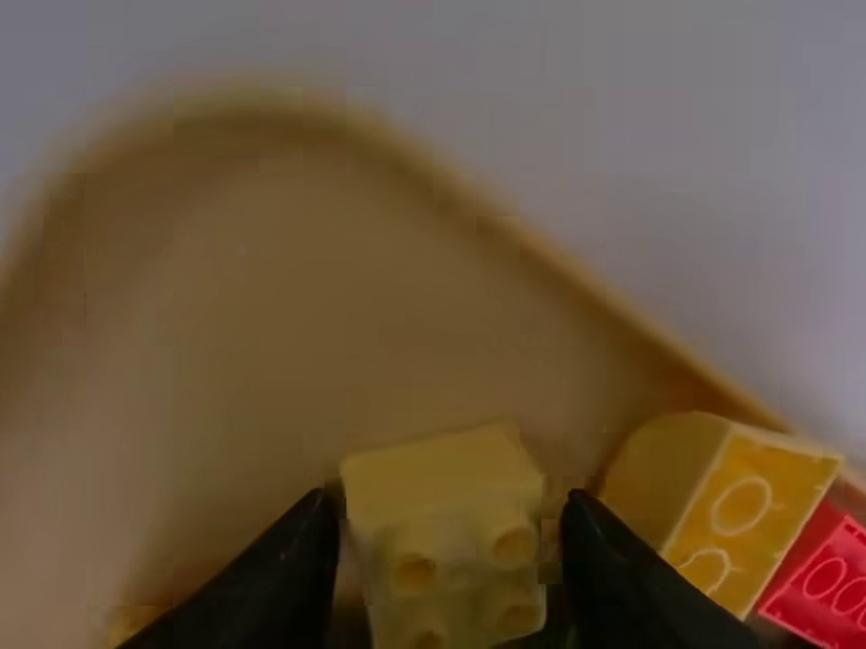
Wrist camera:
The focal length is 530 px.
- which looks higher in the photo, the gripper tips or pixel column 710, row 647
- The gripper tips.
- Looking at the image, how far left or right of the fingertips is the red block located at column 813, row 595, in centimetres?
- Right by 9.6 centimetres.
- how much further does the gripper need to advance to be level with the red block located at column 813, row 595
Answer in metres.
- 0.022 metres.
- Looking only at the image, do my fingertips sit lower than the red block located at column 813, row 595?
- No.
